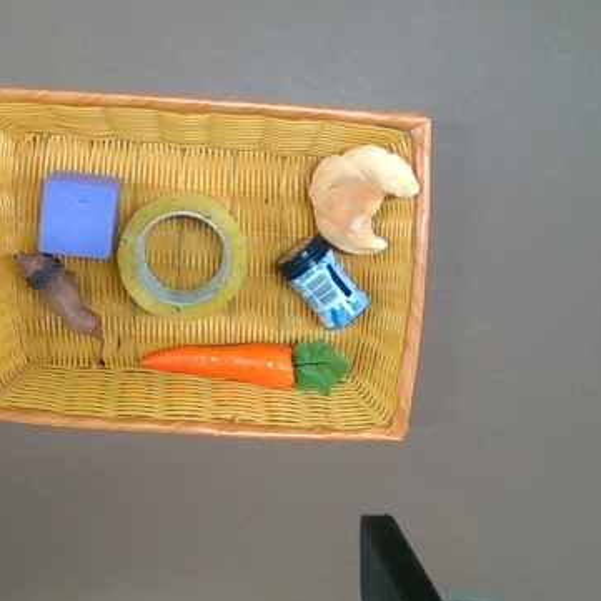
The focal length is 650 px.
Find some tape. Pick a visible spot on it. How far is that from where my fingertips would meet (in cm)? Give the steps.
Where the fingertips would meet: at (173, 526), depth ≈ 16.4 cm
Tape: at (180, 305), depth ≈ 57.0 cm
Ahead = object depth − fingertip depth = 57.0 − 16.4 = 40.6 cm
Right of the fingertips ≈ -2.0 cm
Down from the fingertips ≈ -4.8 cm
Straight-line distance = √(ahead² + right² + down²) = √(40.6² + (-2.0)² + (-4.8)²) = 40.9 cm
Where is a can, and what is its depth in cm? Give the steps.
Pixel: (313, 272)
Opposite edges: (296, 246), (352, 322)
Apparent size = √((352 − 296)² + (322 − 246)²) = 94 px
Actual size ≈ 8.3 cm
Depth = focal length × actual size ÷ apparent size = 650 × 8.3 ÷ 94 = 57.4 cm
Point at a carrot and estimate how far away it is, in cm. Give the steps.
Pixel: (308, 365)
Opposite edges: (161, 351), (347, 368)
Apparent size = √((347 − 161)² + (368 − 351)²) = 187 px
Actual size ≈ 17.0 cm
Depth = focal length × actual size ÷ apparent size = 650 × 17.0 ÷ 187 = 59.1 cm
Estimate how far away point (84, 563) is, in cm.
64.4
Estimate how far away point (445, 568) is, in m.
0.65
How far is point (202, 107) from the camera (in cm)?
51.4
